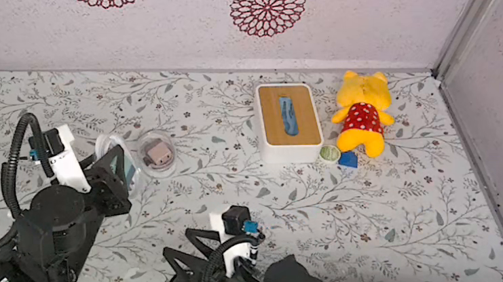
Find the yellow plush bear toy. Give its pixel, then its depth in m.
(364, 99), 1.090 m
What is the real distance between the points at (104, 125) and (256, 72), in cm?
40.3
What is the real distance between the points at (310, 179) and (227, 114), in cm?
24.1
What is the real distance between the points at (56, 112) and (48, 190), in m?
0.636
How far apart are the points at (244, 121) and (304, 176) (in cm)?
18.4
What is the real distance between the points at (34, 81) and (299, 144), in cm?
64.2
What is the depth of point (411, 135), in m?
1.122
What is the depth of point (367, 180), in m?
1.044
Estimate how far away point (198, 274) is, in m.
0.667
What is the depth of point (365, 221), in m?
0.988
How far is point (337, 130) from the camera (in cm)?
111.6
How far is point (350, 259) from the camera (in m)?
0.935
